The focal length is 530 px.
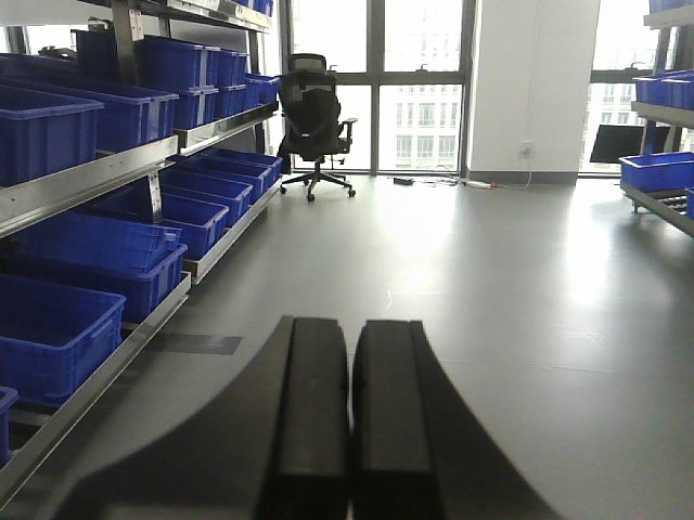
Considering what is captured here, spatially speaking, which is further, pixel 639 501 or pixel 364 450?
pixel 639 501

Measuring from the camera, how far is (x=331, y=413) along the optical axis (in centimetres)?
8.6

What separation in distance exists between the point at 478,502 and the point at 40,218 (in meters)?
1.314

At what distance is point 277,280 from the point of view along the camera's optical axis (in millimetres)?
2623

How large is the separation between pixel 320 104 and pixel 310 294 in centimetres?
206.0

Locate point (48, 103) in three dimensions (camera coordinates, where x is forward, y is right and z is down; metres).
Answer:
(1.408, -0.729, -0.345)

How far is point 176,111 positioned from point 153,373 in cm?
98.0

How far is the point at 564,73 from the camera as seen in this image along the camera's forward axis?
14.950 ft

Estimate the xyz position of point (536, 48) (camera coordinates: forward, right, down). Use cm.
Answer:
(452.2, 172.4, -157.9)

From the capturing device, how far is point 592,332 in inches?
84.08

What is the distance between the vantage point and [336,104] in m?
4.146

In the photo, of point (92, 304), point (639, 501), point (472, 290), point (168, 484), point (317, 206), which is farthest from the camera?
point (317, 206)

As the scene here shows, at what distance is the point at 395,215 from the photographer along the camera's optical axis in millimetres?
3756

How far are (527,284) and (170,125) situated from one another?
177.2 centimetres

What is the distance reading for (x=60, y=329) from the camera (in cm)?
159.7

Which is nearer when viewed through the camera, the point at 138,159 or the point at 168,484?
the point at 168,484

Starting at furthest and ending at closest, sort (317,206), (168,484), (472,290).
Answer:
(317,206) → (472,290) → (168,484)

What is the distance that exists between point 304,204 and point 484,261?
1.594 meters

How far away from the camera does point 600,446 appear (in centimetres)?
149.8

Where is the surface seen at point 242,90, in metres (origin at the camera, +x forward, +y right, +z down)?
(2.780, -0.452, -0.755)

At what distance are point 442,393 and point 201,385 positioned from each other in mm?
1805

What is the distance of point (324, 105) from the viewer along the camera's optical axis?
4.088 metres

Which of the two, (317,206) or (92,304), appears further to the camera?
(317,206)
